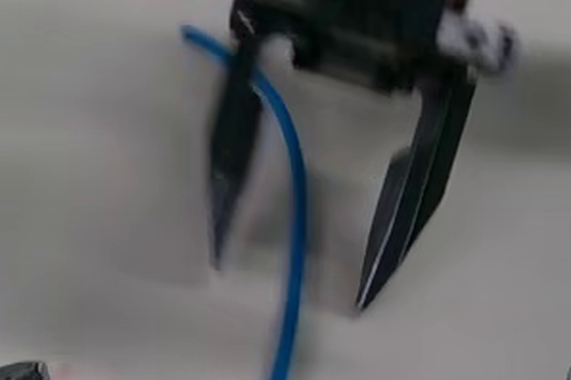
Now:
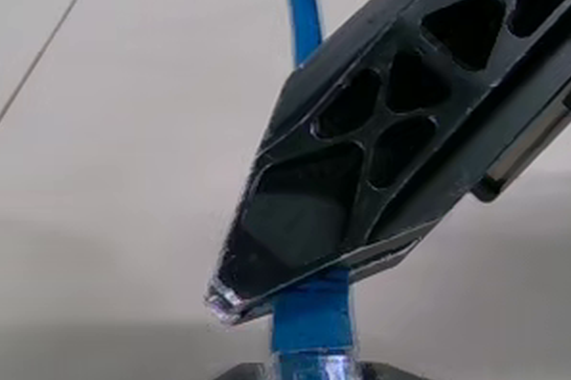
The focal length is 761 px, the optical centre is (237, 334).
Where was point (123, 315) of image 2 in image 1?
[53, 90]
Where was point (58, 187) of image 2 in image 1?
out of view
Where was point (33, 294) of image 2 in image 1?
out of view
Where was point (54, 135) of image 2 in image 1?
out of view
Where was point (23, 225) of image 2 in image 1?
out of view
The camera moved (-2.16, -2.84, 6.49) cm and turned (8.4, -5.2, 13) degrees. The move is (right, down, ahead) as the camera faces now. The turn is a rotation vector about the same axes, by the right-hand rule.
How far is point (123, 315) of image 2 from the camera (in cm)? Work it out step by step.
In image 1: (53, 90)
Lens distortion: small
Without the rotation = (53, 90) rotated by (-8.4, 5.2, -13) degrees = (94, 248)
Disparity in y = 248 - 315 = -67 px
Pixels from centre = 248 - 334 = -86 px
Depth = (focal length * move down - pixels from centre * move ahead) / disparity = (761 * (-2.84) - (-86) * 6.49) / (-67) = (-2161.24 - (-558.14)) / (-67) = -1603.1 / (-67) = 23.9 cm
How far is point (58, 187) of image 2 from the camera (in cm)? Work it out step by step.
In image 1: out of view, so can't triangulate
Depth by eye ≈ 29.3 cm
